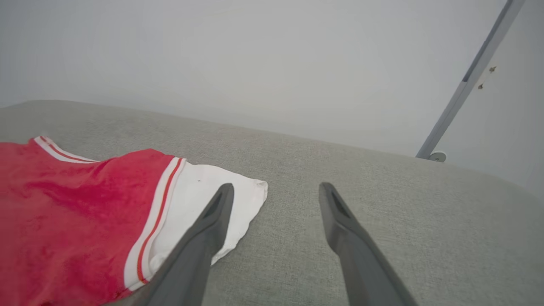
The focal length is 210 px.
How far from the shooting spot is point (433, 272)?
19.1 cm

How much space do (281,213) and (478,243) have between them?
0.219 m

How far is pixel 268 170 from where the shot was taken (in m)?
0.284

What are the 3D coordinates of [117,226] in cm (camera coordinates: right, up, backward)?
(-14.5, -7.1, -19.4)

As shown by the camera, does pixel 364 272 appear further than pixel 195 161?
No

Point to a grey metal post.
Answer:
(468, 80)

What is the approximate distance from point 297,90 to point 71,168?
0.399 metres

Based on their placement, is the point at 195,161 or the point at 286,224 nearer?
the point at 286,224

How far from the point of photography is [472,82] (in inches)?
16.74

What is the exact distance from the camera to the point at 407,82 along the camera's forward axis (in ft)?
1.328

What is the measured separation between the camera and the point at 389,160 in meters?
0.331

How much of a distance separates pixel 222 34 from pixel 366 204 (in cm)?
40.6

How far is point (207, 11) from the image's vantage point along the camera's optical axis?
40.2 centimetres

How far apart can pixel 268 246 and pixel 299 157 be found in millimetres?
148

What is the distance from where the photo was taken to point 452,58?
0.363 m

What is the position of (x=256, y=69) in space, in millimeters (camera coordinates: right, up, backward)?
(-31, 176, -452)

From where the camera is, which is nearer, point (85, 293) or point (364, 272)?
point (364, 272)

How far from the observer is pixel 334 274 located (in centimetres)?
18.4
